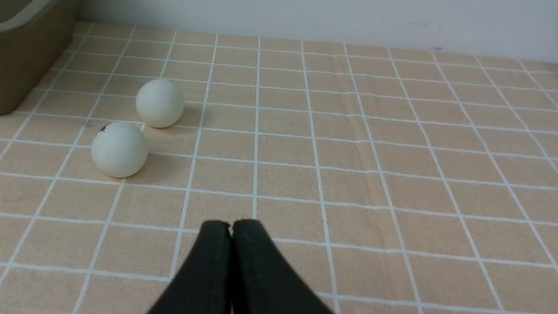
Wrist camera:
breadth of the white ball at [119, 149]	39 mm
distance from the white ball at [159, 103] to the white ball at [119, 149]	68 mm
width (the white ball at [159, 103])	39 mm
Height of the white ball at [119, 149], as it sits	39 mm
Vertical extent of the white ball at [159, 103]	38 mm
